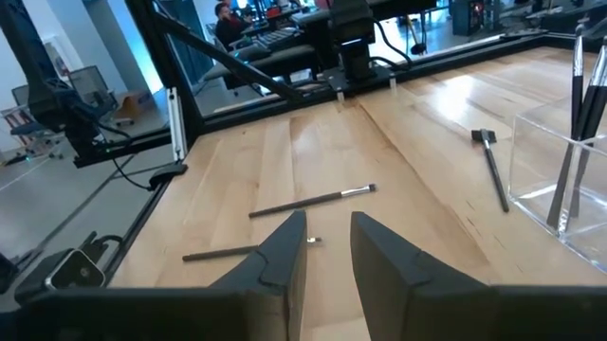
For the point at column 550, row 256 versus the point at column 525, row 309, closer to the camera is the point at column 525, row 309.
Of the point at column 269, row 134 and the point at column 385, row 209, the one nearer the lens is the point at column 385, row 209.
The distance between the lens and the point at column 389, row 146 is 16.1 inches.
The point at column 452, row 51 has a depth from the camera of 26.1 inches.
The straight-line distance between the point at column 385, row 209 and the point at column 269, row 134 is 12.1 inches.
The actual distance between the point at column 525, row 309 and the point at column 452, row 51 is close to 29.6 inches.
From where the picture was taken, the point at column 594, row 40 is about 20.1 inches away.
